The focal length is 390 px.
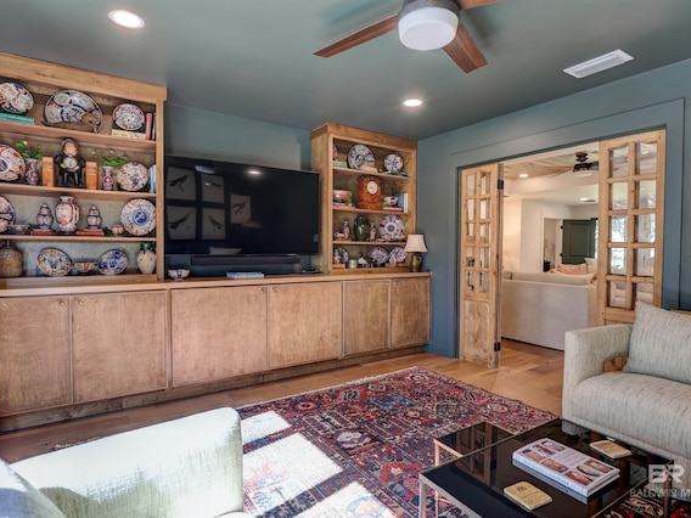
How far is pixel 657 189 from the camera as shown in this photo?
2.74m

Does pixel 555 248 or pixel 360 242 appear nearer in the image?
pixel 360 242

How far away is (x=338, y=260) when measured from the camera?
4171mm

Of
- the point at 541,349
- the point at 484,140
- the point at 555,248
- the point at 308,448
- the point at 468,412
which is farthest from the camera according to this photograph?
the point at 555,248

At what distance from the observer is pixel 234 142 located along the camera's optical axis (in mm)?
3700

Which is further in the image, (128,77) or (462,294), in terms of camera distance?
(462,294)

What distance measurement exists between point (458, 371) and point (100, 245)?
330 centimetres

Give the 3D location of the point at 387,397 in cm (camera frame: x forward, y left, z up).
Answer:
(301, -32, -107)

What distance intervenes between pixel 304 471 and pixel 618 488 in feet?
4.47

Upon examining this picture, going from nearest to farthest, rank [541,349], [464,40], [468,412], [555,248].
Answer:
[464,40] → [468,412] → [541,349] → [555,248]

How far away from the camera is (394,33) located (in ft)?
7.26

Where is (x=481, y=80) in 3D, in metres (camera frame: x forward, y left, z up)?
(2.84, -0.98, 1.29)

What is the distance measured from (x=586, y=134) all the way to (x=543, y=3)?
1.49 m

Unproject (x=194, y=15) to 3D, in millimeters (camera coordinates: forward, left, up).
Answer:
(2051, 802, 1290)

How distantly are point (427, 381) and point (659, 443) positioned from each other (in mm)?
1721

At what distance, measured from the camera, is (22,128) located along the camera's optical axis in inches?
103

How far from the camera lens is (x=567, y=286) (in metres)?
4.43

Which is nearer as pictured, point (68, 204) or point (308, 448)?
point (308, 448)

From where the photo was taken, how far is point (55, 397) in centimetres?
252

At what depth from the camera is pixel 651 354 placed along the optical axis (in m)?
2.25

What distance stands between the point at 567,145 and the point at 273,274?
284 cm

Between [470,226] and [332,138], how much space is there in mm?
1698

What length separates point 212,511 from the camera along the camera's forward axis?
1.07 meters
